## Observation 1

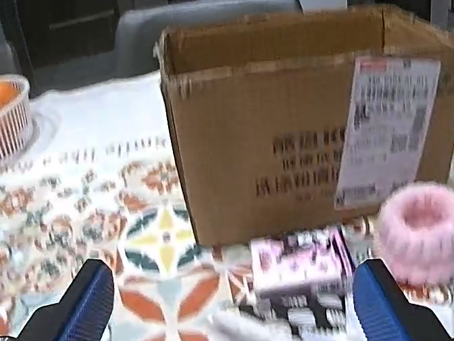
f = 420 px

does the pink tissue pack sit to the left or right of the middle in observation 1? right
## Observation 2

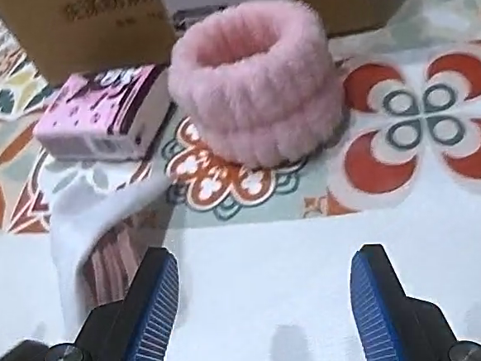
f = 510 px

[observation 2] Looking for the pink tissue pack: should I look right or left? left
